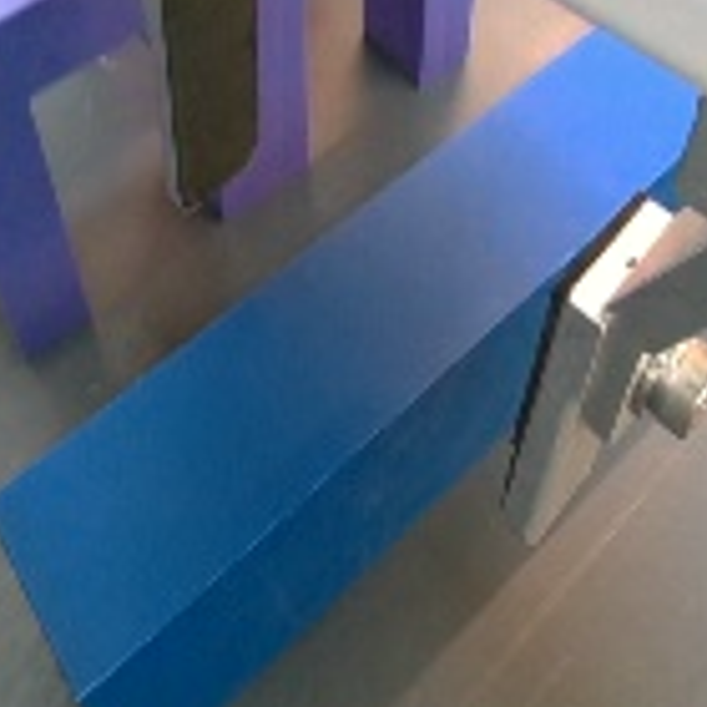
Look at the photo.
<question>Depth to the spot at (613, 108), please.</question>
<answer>Estimated at 19.4 centimeters.</answer>
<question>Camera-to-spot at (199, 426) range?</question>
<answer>It's roughly 14.7 centimeters from the lens.</answer>
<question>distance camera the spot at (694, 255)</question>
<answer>Around 10.5 centimeters.</answer>
